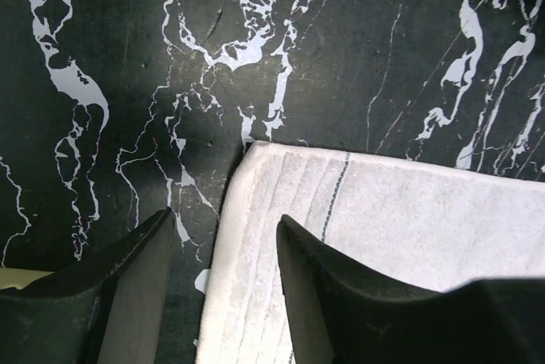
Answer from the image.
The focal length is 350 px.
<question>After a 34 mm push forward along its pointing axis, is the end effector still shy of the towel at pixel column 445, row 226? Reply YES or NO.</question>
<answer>YES</answer>
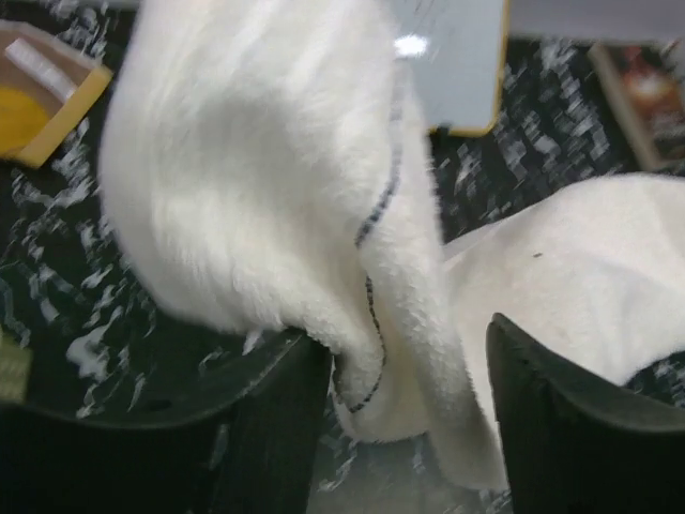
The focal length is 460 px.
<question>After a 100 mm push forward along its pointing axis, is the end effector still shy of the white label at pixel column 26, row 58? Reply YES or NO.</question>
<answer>YES</answer>
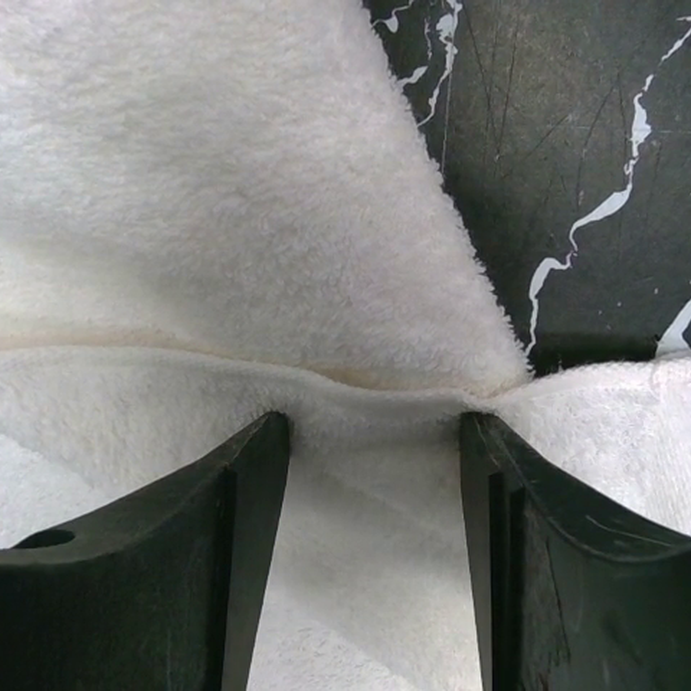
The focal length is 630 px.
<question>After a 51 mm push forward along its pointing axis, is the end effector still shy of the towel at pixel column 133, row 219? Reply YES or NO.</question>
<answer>NO</answer>
